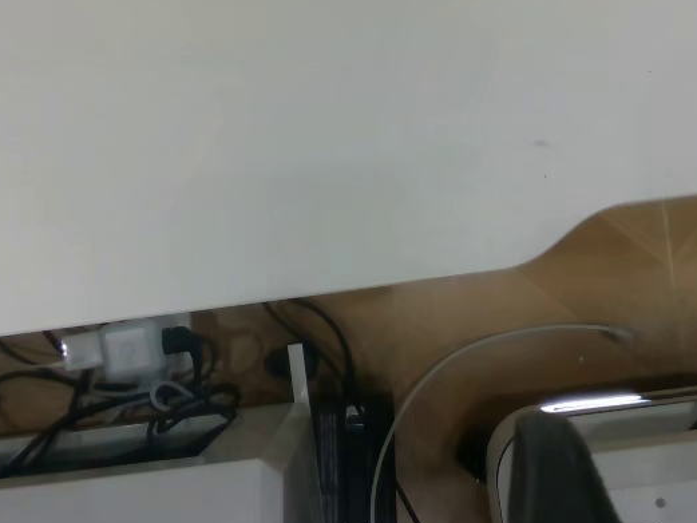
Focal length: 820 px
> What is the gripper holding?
Nothing that can be seen.
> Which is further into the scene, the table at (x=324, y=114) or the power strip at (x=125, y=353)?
The power strip.
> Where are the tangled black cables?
They are in and around the white box-like tray at the lower left.
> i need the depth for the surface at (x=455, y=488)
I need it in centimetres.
Roughly 113.8 cm.
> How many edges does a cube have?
Twelve.
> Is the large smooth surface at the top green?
No, it's white.
